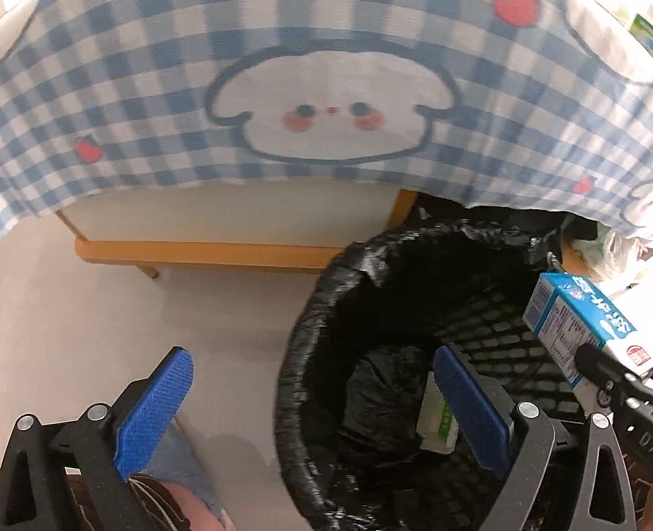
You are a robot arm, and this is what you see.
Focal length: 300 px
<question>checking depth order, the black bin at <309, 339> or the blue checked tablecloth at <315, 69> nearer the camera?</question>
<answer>The blue checked tablecloth</answer>
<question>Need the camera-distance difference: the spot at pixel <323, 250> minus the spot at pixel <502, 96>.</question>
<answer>20.1 centimetres</answer>
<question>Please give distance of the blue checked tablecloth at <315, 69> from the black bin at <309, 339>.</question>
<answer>14.8 centimetres</answer>
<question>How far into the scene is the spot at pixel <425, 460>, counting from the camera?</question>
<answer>32.6 centimetres</answer>
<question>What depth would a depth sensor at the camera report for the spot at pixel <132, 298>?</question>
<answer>44.8 centimetres</answer>
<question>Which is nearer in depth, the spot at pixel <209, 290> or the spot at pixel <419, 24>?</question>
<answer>The spot at pixel <419, 24></answer>
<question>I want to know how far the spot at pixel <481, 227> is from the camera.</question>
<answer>22.3 centimetres</answer>
